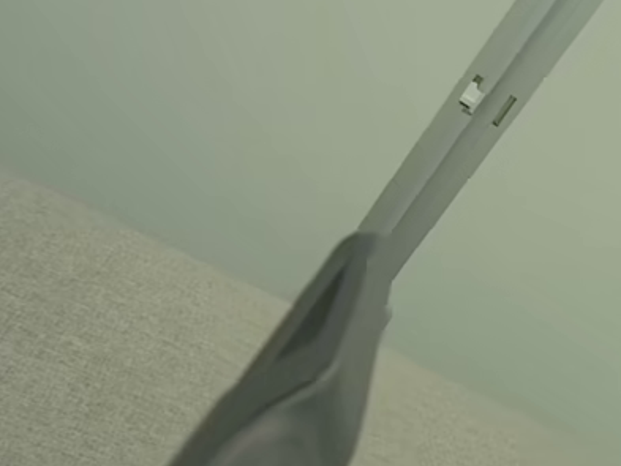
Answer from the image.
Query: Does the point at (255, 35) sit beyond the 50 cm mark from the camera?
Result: yes
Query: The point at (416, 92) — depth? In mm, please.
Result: 718 mm
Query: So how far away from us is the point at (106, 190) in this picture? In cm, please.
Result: 77.5 cm
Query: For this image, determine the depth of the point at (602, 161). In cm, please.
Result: 75.0 cm
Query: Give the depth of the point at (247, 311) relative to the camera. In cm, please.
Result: 45.9 cm
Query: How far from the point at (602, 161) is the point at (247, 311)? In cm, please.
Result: 45.4 cm
